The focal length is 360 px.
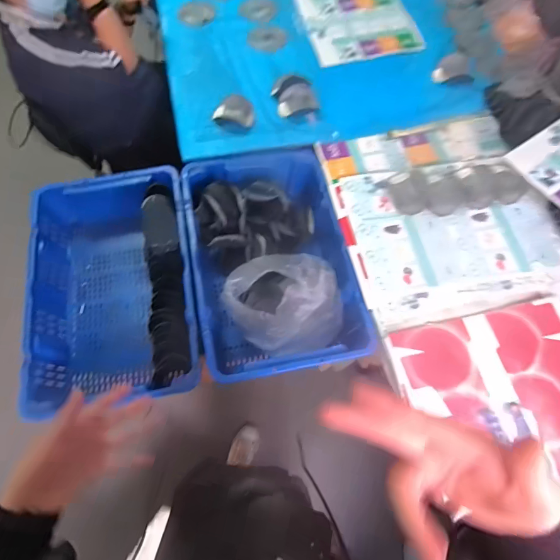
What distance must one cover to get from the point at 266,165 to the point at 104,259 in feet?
2.009

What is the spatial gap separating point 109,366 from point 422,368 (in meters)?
0.873

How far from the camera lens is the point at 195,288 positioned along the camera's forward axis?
941 millimetres

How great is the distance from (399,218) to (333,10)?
100.3 centimetres

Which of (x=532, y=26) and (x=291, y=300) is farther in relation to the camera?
(x=532, y=26)

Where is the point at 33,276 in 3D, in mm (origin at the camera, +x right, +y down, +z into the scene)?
(-677, -8, 936)

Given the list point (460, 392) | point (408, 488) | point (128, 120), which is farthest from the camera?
point (128, 120)

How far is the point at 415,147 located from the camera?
1.190 metres

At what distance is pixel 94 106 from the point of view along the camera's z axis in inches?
48.75

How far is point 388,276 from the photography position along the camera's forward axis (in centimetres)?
98.5

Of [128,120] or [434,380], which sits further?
[128,120]

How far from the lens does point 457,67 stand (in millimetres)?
1276

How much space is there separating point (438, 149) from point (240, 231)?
2.287 feet

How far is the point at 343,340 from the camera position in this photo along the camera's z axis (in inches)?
38.69

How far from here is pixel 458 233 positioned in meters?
1.061

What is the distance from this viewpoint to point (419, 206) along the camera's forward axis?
1.067 m

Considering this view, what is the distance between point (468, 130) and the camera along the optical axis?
120.9 centimetres

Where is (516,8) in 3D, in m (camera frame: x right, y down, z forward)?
(1.023, -1.183, 1.625)

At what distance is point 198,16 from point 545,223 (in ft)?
4.697

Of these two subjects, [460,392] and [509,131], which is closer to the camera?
[460,392]

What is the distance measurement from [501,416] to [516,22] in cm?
174.3

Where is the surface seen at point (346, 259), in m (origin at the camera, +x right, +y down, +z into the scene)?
(0.183, -0.056, 1.017)

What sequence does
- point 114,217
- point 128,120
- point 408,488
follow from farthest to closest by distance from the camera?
point 128,120
point 114,217
point 408,488
